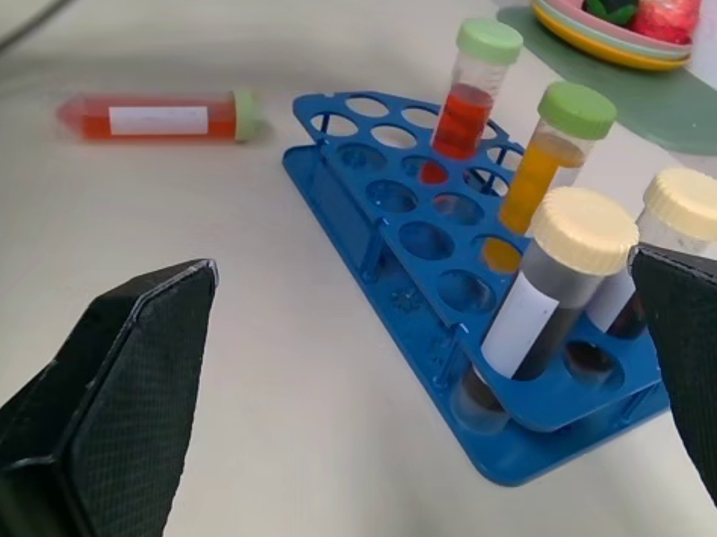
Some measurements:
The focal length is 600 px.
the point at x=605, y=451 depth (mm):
277
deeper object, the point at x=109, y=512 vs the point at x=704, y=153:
point at x=704, y=153
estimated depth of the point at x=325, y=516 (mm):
226
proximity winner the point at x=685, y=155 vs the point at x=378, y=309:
point at x=378, y=309
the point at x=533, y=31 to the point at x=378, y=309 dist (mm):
534
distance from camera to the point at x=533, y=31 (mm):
693
